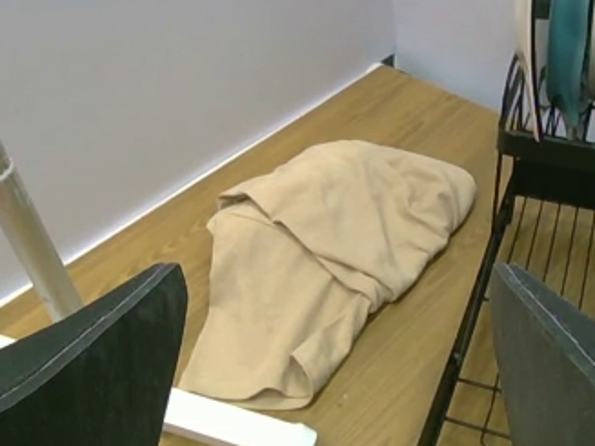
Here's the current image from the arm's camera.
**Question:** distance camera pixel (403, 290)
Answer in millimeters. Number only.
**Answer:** 666

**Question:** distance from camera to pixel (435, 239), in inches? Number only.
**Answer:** 27.7

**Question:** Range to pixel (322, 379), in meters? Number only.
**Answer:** 0.608

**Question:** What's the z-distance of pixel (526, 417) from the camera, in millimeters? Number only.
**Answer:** 117

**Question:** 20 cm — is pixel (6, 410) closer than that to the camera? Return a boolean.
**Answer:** True

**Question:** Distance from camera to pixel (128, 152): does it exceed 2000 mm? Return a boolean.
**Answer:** False

